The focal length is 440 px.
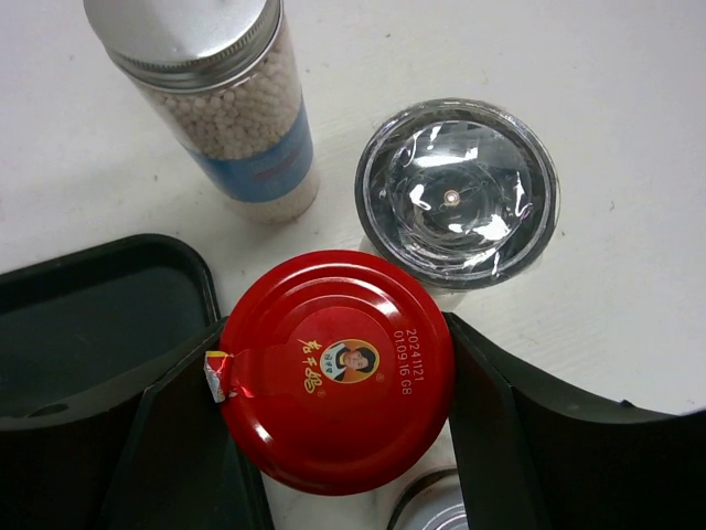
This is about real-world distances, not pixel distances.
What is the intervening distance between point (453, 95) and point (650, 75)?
134 mm

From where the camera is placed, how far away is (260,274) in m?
0.26

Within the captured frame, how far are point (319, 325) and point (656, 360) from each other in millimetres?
227

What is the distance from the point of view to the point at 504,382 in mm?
86

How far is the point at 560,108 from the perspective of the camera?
283 millimetres

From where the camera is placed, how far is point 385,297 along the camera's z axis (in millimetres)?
122

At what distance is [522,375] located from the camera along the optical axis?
0.09m

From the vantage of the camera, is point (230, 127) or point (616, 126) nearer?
point (230, 127)

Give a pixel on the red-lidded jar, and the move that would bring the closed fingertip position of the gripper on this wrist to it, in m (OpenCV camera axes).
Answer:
[337,370], offset (0.000, 0.008, -0.032)

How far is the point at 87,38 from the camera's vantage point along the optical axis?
29.7cm

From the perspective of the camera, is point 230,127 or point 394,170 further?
point 230,127

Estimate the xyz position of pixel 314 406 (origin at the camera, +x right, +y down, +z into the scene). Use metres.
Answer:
(-0.011, 0.037, 0.115)

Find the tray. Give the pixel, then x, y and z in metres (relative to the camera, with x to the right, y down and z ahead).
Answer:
(88,320), at (-0.157, 0.031, 0.254)

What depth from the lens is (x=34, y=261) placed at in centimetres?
26.3

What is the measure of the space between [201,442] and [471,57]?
287mm

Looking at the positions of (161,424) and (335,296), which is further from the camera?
(335,296)

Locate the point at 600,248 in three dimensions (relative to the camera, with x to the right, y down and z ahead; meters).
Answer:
(0.150, -0.012, 0.262)

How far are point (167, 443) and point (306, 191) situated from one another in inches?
6.90

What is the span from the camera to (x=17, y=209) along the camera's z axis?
270 millimetres
